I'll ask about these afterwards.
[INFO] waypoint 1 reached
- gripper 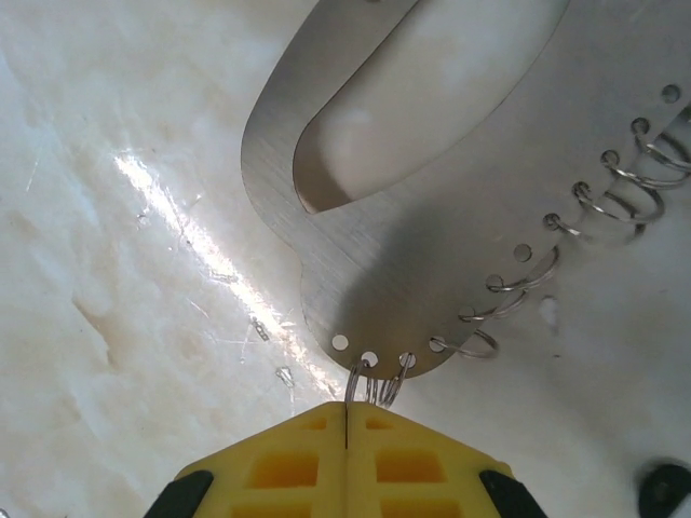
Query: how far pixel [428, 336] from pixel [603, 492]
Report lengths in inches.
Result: 3 inches
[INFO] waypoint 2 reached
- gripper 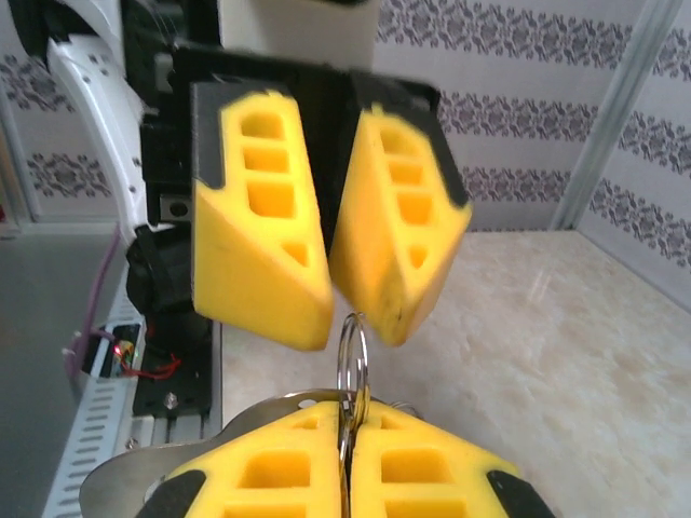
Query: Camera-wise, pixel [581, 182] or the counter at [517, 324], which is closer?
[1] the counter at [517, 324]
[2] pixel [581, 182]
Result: 1
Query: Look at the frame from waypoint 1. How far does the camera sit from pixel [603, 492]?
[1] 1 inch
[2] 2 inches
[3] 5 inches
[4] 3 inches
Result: 3
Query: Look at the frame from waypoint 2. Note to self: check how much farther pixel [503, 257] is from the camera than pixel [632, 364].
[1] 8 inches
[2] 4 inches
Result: 1
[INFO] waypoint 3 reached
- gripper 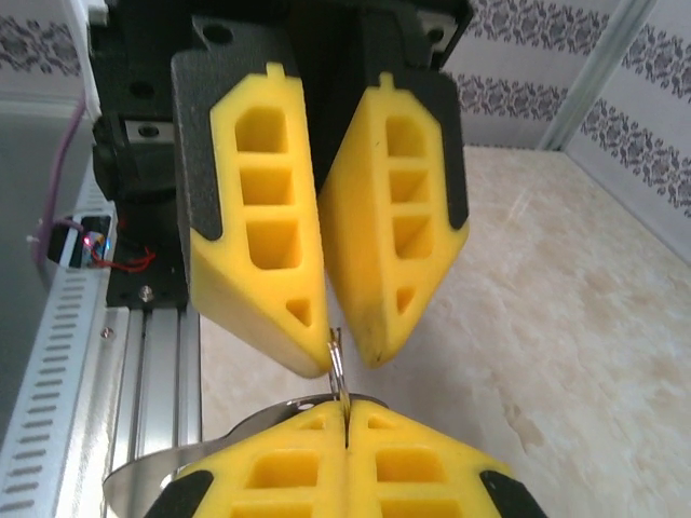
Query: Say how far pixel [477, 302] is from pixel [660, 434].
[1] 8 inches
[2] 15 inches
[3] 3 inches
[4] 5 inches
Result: 1
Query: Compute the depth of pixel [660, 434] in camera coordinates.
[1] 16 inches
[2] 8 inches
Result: 1
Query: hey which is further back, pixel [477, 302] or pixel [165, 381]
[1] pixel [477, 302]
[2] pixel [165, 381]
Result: 1
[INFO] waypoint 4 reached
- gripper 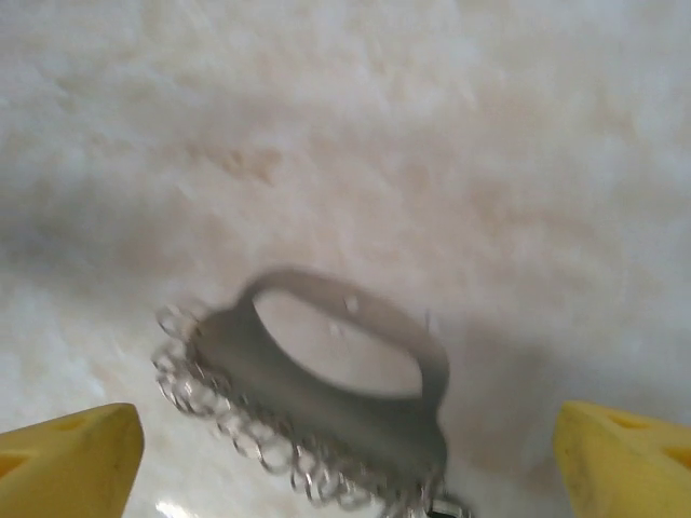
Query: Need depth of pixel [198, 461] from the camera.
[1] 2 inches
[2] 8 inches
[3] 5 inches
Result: 2
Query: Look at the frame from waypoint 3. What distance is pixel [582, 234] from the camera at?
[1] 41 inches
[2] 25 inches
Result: 2
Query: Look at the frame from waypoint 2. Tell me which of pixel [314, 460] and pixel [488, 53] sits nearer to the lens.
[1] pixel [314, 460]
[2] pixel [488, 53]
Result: 1
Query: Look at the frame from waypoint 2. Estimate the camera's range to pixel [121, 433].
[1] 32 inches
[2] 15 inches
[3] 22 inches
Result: 2
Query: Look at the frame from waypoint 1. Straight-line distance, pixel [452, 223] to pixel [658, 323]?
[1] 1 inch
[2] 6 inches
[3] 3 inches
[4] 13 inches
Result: 3
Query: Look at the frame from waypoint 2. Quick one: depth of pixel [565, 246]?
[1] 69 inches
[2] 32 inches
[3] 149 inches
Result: 2
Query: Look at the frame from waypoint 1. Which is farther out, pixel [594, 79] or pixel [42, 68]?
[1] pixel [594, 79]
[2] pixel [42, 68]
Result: 2
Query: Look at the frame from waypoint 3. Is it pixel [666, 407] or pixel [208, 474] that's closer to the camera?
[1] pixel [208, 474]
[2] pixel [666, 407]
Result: 1
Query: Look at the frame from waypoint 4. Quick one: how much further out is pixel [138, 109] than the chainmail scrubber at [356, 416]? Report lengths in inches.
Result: 5 inches
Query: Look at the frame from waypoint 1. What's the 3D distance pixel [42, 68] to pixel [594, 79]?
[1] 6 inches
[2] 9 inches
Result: 1
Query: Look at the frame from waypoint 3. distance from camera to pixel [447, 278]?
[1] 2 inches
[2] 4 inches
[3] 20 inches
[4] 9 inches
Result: 3
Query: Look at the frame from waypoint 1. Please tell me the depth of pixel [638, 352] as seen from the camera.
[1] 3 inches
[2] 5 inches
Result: 2
